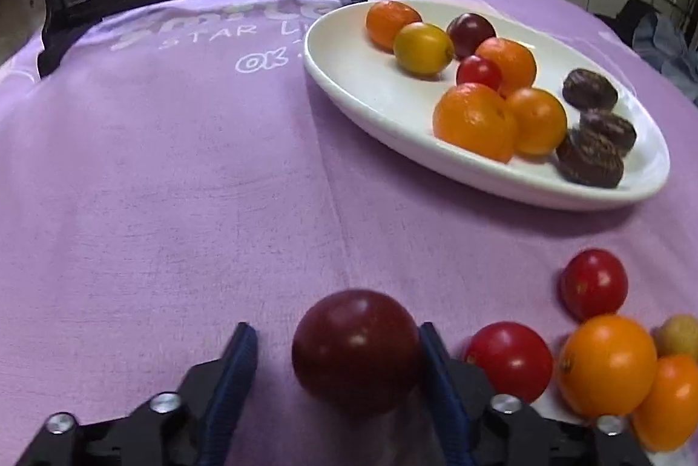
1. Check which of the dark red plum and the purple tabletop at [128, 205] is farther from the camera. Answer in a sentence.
That's the purple tabletop.
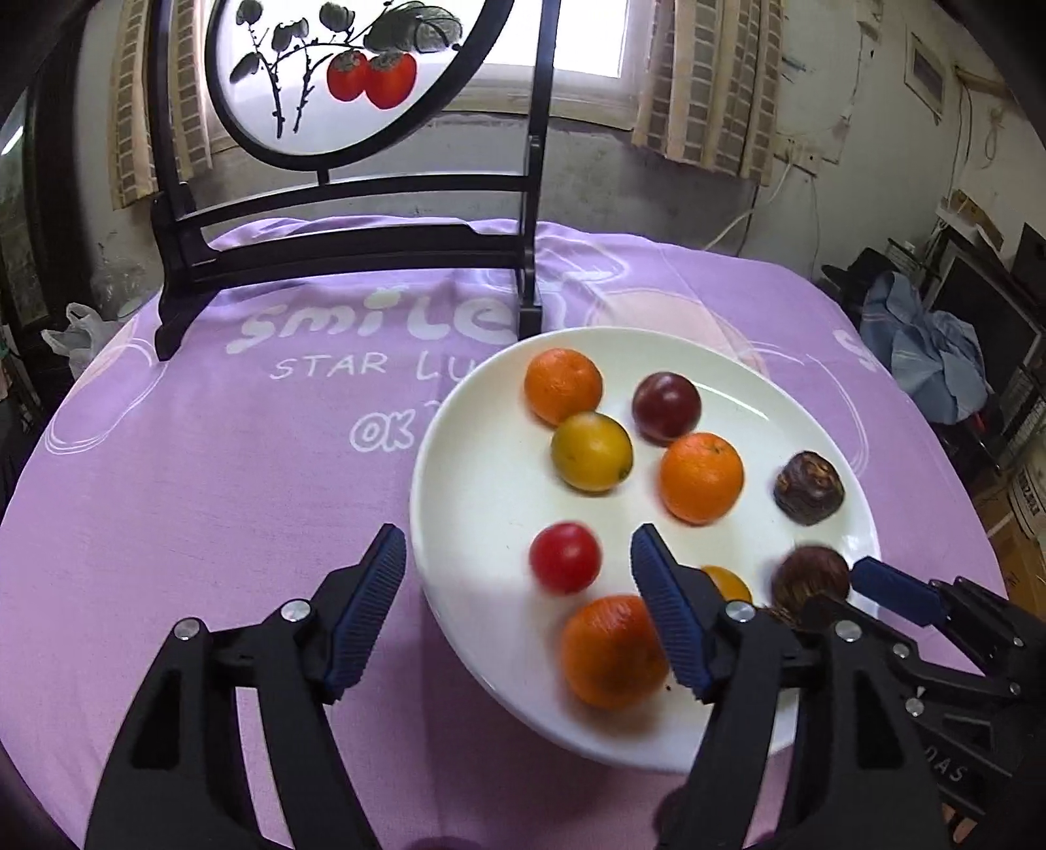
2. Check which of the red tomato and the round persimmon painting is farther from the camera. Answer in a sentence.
That's the round persimmon painting.
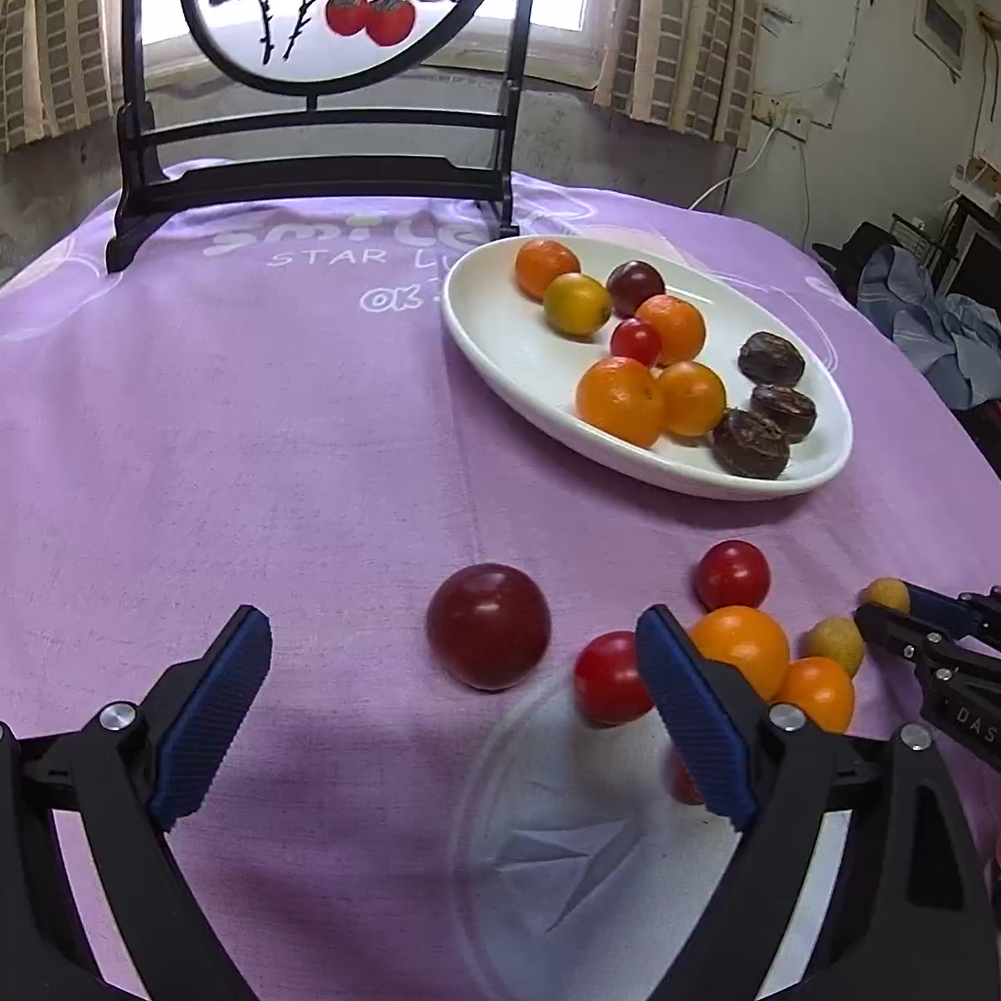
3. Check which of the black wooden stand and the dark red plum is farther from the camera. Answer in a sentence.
That's the black wooden stand.
